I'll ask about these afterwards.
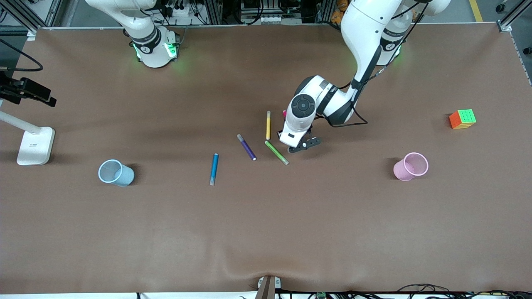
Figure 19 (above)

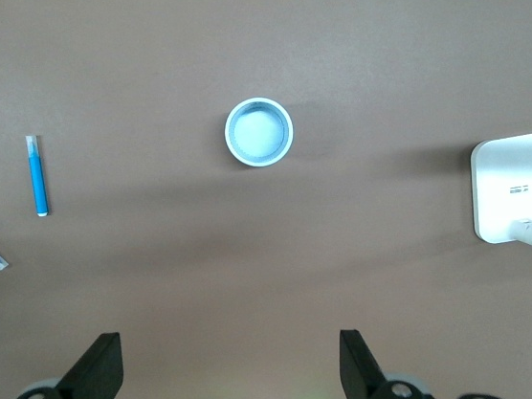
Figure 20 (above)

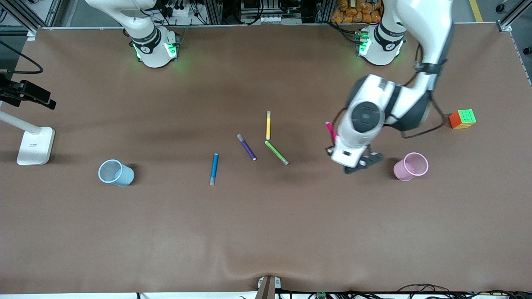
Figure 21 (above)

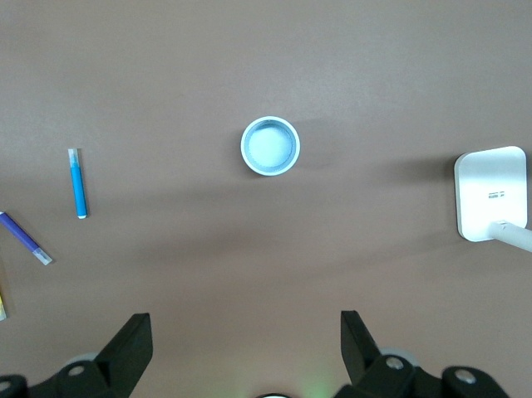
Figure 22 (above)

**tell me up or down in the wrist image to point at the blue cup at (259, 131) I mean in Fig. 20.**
up

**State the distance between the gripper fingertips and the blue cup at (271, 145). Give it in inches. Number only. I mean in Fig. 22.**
17

